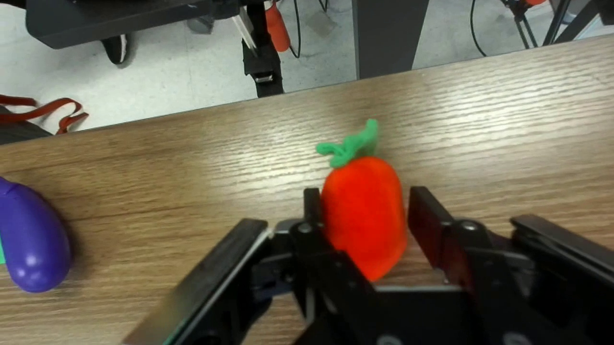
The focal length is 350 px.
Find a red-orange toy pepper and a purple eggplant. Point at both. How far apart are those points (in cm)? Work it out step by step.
Red-orange toy pepper: at (365, 228), depth ≈ 15.9 cm
Purple eggplant: at (32, 234), depth ≈ 20.5 cm
Difference across the image ≈ 18.6 cm
Depth difference = 20.5 - 15.9 = 4.6 cm
Distance = √(difference across the image² + depth difference²) = √(18.6² + 4.6²) = 19.2 cm
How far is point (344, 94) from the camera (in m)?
0.21
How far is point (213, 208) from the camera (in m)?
0.21
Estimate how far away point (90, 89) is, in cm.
140.2
